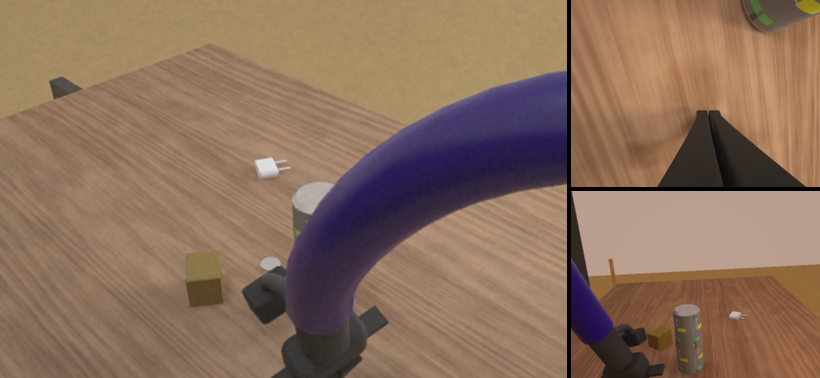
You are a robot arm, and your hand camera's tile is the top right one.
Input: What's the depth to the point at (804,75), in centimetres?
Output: The camera is 11.6 centimetres from the point at (804,75).
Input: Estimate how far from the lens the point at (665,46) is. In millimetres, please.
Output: It's roughly 78 millimetres from the lens.
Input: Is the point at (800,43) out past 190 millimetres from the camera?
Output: Nope
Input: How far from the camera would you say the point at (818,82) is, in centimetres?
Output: 12.3 centimetres from the camera.
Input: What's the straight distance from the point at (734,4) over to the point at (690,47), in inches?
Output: Roughly 1.9 inches.
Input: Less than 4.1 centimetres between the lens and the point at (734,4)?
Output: Nope
